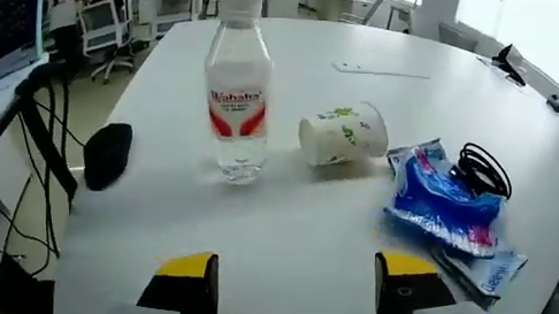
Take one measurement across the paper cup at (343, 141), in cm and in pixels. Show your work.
Real size ≈ 5.8 cm
Edge pixels: (337, 108), (348, 161)
Size in pixels = √((348 - 337)² + (161 - 108)²) = 54 px
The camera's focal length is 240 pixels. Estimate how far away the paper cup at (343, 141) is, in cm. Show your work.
Depth = focal length · real size / size in pixels = 240 · 5.8 / 54 = 25.8 cm
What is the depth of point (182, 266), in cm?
8.9
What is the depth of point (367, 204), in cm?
24.1
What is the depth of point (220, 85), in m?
0.167
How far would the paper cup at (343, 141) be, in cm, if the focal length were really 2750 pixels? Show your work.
Depth = focal length · real size / size in pixels = 2750 · 5.8 / 54 = 295.4 cm
